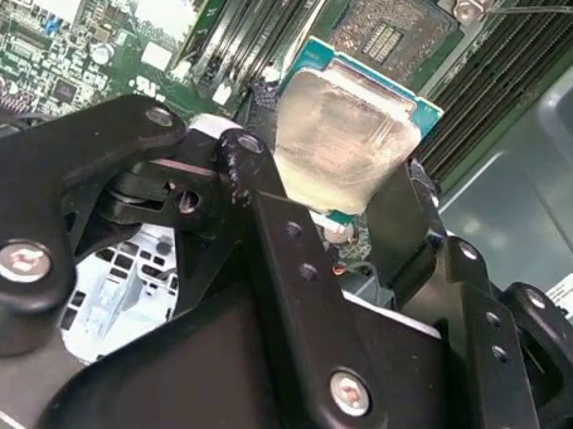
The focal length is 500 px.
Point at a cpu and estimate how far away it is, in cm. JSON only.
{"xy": [345, 131], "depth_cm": 14.3}
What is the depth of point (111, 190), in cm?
9.7
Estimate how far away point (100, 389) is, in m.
0.055
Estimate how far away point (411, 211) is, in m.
0.137
